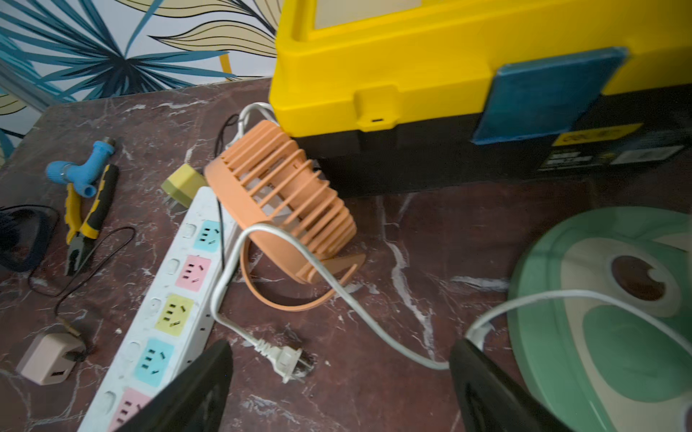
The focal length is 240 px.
I need the depth offset of the surface at 94,392 relative to the surface at 568,325, please.
Options: 8 centimetres | 33 centimetres | 16 centimetres | 4 centimetres
8 centimetres
Which is more close to camera, the surface at 544,227 or the surface at 533,363?
Options: the surface at 533,363 | the surface at 544,227
the surface at 533,363
need distance the surface at 216,370 to the surface at 461,89
Options: 18 centimetres | 5 centimetres | 9 centimetres | 37 centimetres
18 centimetres
Work out how far the surface at 354,267 is from the camera's viewpoint.
Options: 26 centimetres | 12 centimetres | 3 centimetres | 6 centimetres
26 centimetres
